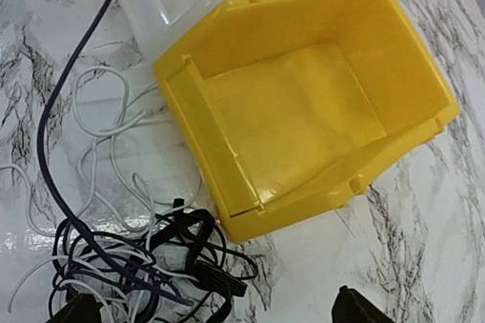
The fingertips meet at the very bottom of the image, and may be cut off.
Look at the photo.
the move, not forward, that aims the claw at the yellow bin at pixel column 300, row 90 (inches)? Return JSON. Positive means right and up.
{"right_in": 2.6, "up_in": 0.7}

The yellow bin: still ahead of the fingertips after they advance 10 inches in the direction they face? Return JSON.
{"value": false}

